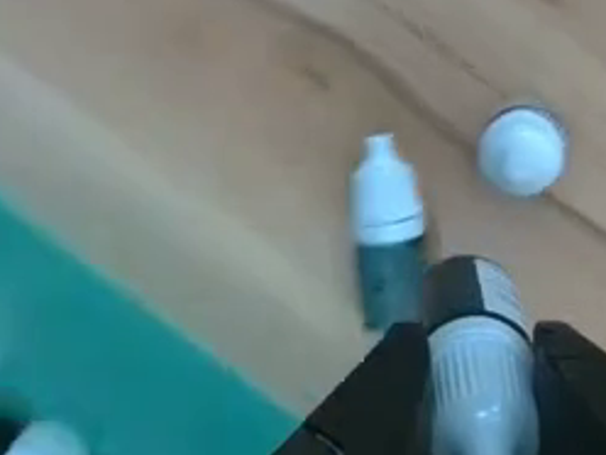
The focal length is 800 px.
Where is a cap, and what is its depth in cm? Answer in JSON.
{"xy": [524, 140], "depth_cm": 16.1}
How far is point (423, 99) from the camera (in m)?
0.199
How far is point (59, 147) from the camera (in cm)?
21.5
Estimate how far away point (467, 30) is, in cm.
19.4
